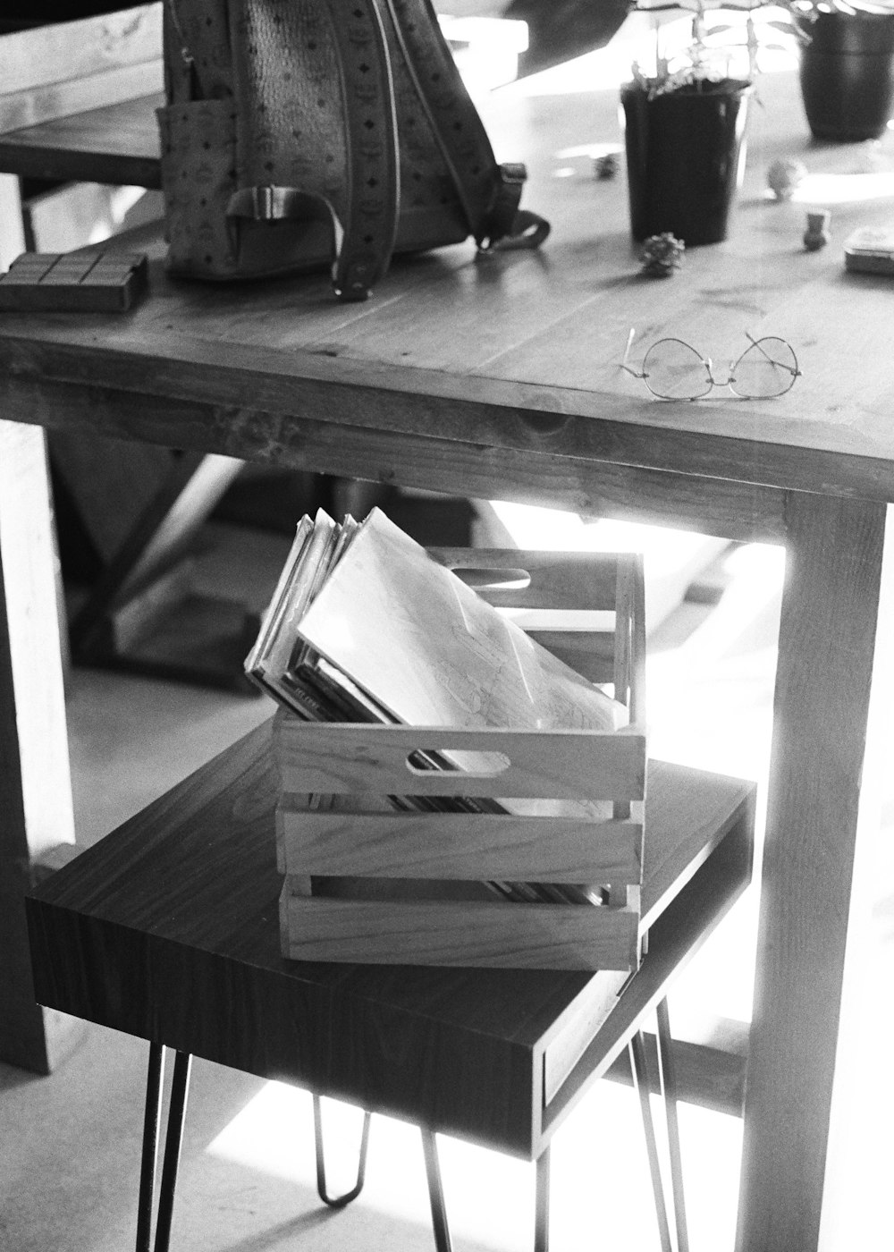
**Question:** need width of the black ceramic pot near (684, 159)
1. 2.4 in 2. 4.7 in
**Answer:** 2

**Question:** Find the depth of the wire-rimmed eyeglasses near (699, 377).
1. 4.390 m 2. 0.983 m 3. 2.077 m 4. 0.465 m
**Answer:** 3

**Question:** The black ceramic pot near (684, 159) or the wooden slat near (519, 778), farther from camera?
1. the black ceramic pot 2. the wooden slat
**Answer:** 1

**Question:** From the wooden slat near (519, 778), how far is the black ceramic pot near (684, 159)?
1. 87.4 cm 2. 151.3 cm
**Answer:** 1

